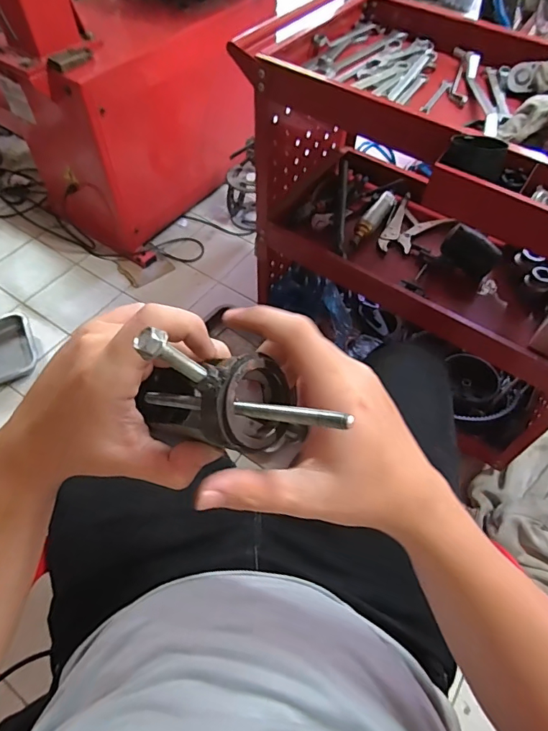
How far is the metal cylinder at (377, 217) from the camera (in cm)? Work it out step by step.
Edge pixels: (394, 194), (353, 241)
True size across the view ≈ 13.2 cm
Size in the image = √((394 - 353)² + (241 - 194)²) = 62 px
Focal length ≈ 450 px
Distance from the camera = focal length · true size / size in the image = 450 · 13.2 / 62 = 95.8 cm
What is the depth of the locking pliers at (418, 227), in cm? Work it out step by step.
Edge pixels: (407, 196), (379, 248)
True size across the view ≈ 12.6 cm
Size in the image = √((407 - 379)² + (248 - 196)²) = 59 px
Distance from the camera = focal length · true size / size in the image = 450 · 12.6 / 59 = 96.1 cm
